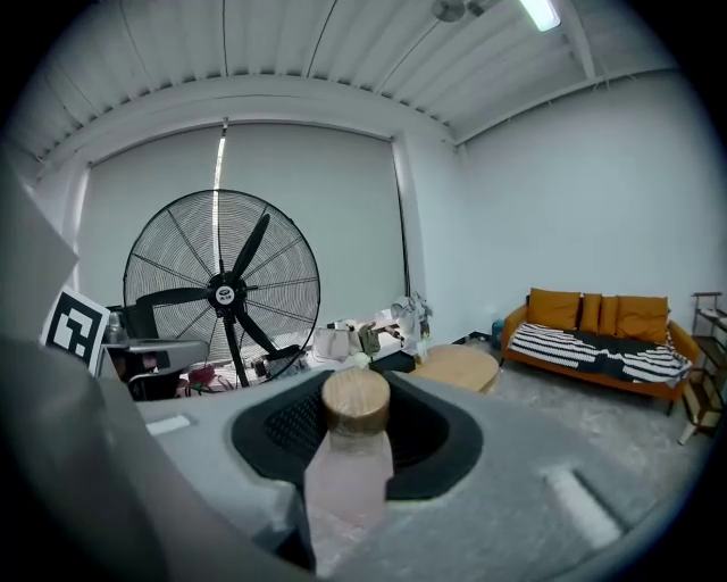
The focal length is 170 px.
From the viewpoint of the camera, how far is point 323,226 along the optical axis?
1394 mm

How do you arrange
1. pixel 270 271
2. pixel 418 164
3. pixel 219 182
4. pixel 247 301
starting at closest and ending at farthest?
pixel 247 301, pixel 270 271, pixel 219 182, pixel 418 164

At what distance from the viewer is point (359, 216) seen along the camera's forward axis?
153.3cm

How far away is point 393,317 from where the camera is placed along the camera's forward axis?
1.791 m

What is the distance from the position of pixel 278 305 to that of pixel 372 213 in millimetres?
1291

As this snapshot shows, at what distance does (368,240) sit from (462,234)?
1.199 meters

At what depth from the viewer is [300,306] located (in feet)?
2.407

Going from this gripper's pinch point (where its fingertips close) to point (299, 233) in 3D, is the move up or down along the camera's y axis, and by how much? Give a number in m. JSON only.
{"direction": "up", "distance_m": 0.288}

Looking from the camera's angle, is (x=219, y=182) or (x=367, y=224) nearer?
(x=219, y=182)

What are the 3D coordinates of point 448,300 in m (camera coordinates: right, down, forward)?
(0.970, 0.135, 1.756)

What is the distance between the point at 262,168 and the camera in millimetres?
1122

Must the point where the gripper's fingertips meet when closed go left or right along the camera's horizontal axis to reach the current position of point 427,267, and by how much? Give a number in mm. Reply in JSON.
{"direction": "right", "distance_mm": 670}

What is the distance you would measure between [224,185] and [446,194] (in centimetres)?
218.5

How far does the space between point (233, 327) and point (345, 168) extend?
1.587 m

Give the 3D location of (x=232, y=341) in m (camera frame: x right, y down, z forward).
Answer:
(-0.537, 0.224, 0.609)

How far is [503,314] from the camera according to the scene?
1713 millimetres

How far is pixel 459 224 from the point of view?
5.911ft

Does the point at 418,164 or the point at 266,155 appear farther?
the point at 418,164

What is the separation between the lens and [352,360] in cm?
133.2

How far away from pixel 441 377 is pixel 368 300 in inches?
38.13

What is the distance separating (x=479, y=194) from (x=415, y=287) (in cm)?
147.3

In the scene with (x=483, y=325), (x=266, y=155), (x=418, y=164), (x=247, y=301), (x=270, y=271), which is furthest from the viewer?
(x=483, y=325)

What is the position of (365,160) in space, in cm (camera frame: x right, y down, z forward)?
(5.6, -129.9, 151.1)

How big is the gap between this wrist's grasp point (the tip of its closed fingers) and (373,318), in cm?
161.2

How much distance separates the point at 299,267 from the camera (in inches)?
28.30

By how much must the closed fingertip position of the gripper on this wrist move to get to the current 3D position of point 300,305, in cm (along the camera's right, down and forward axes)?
(-25.5, 2.1, 62.7)

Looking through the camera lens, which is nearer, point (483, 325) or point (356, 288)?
point (356, 288)
